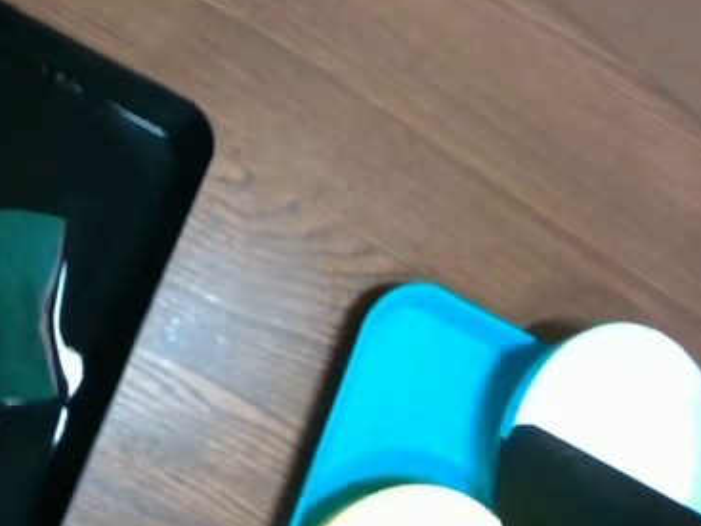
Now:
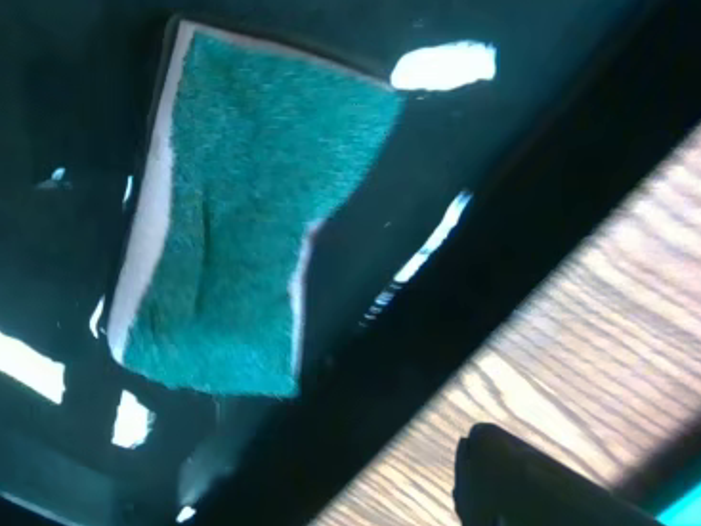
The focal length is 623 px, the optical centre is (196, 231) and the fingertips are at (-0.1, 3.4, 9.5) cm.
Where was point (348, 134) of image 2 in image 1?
[41, 242]
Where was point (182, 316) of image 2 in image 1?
out of view
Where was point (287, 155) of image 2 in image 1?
[14, 257]
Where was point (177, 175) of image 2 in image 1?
out of view
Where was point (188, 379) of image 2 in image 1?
out of view
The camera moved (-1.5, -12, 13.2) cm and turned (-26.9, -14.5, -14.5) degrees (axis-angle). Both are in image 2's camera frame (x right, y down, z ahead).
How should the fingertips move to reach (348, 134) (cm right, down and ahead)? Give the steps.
In image 1: (41, 242)
Lens distortion: small
Corrected for the turn = (41, 242) rotated by (26.9, 14.5, 14.5) degrees = (237, -89)
Shift in y = -89 - 134 = -223 px
Pixels from centre = -89 - 231 = -320 px
Depth = (focal length * move down - pixels from centre * move ahead) / shift = (623 * (-12) - (-320) * 13.2) / (-223) = (-7476 - (-4224)) / (-223) = -3252 / (-223) = 14.6 cm
Right of the camera = (x - centre x) * depth / focal length = (348 - 196) * 14.6 / 623 = 3.6 cm
Down from the camera = (y - centre y) * depth / focal length = (134 - 231) * 14.6 / 623 = -2.3 cm
Offset = (right, down, depth) - fingertips = (3.6, -2.3, 14.6) - (-0.1, 3.4, 9.5) = (3.7, -5.7, 5.1) cm
Between the fingers? no
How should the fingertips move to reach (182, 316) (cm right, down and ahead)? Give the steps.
In image 1: out of view, so can't triangulate
Estimated depth ≈ 15.8 cm
Right of the camera = (x - centre x) * depth / focal length = (182 - 196) * 15.8 / 623 = -0.4 cm
Down from the camera = (y - centre y) * depth / focal length = (316 - 231) * 15.8 / 623 = 2.2 cm
Offset = (right, down, depth) - fingertips = (-0.4, 2.2, 15.8) - (-0.1, 3.4, 9.5) = (-0.3, -1.2, 6.3) cm
Between the fingers? no
